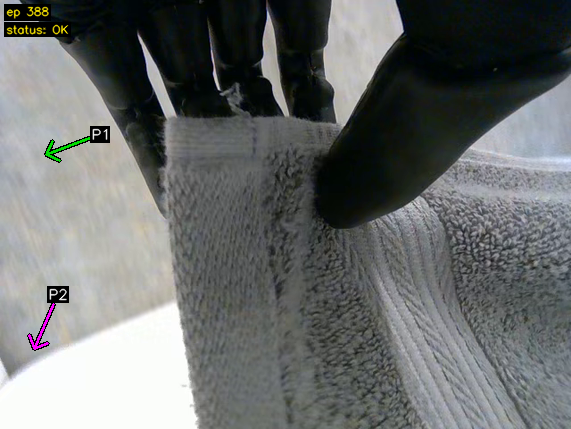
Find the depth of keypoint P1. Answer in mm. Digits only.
550
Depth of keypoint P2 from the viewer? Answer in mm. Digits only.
565
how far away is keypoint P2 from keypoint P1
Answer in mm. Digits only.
315
